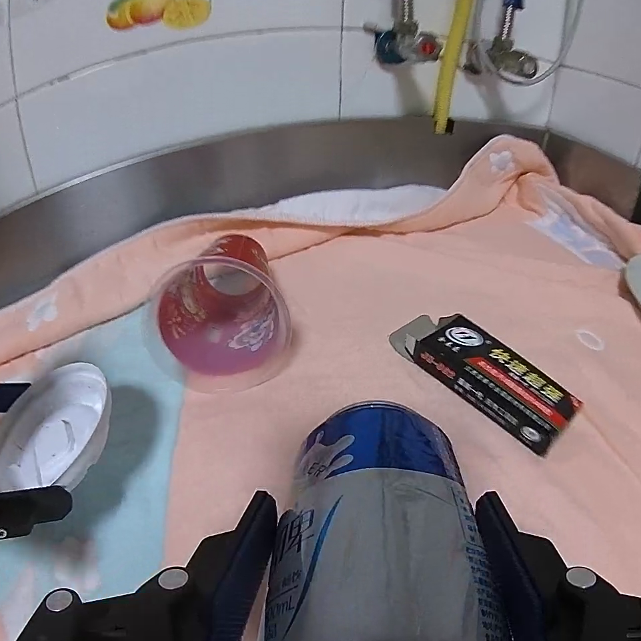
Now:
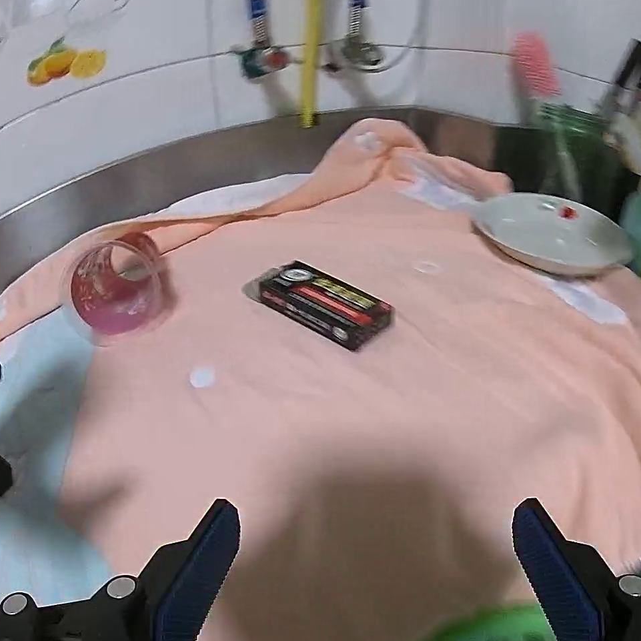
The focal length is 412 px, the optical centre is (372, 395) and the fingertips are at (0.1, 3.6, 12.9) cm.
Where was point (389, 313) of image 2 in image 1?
[577, 410]
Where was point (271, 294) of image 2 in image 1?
[436, 359]
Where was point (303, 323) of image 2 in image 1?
[479, 407]
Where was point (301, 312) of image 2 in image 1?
[477, 393]
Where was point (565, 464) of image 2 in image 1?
out of view
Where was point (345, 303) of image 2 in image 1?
[533, 392]
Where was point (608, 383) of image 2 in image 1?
out of view
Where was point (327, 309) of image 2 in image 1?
[514, 397]
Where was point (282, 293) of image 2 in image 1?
[452, 363]
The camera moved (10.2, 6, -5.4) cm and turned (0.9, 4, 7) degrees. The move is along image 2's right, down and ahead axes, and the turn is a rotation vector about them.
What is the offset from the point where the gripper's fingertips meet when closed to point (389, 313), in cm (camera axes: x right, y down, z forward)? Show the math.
Same point in image 1: (577, 410)
Lens distortion: too large to triangulate
Depth by eye ≈ 30.1 cm
Right of the camera = (x − centre x) × depth / focal length = (389 − 372) × 30.1 / 412 = 1.2 cm
Down from the camera = (y − centre y) × depth / focal length = (313 − 395) × 30.1 / 412 = -6.0 cm
Offset = (right, down, depth) − fingertips = (1.2, -6.0, 30.1) − (0.1, 3.6, 12.9) = (1.1, -9.6, 17.2) cm
Between the fingers? no
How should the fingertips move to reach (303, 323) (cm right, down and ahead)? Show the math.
Same point in image 1: (479, 407)
Lens distortion: small
Corrected for the turn = (479, 407) rotated by (-0.9, -4, -7) degrees = (450, 402)
Disparity in x = 450 − 303 = 147 px
Pixels from centre = 450 − 372 = 78 px
Depth = (focal length × move right − pixels from centre × move ahead) / disparity = (412 × 10.2 − 78 × (-5.4)) / 147 = (4202.4 − (-421.2)) / 147 = 4623.6 / 147 = 31.5 cm
Right of the camera ≈ -5.4 cm
Down from the camera ≈ -5.7 cm
Offset = (right, down, depth) − fingertips = (-5.4, -5.7, 31.5) − (0.1, 3.6, 12.9) = (-5.5, -9.3, 18.6) cm
Between the fingers? no
